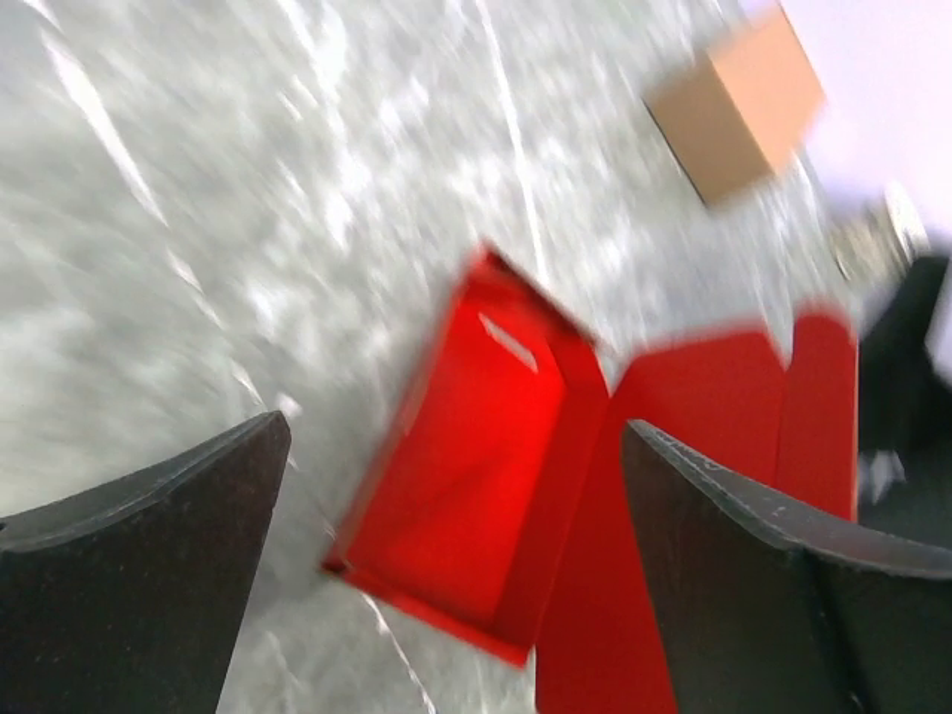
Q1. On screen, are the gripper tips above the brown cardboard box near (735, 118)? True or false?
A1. false

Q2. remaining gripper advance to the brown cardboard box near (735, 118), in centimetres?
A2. approximately 27.8 cm

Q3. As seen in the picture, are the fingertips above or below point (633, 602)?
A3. above

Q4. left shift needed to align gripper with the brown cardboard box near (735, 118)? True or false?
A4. false

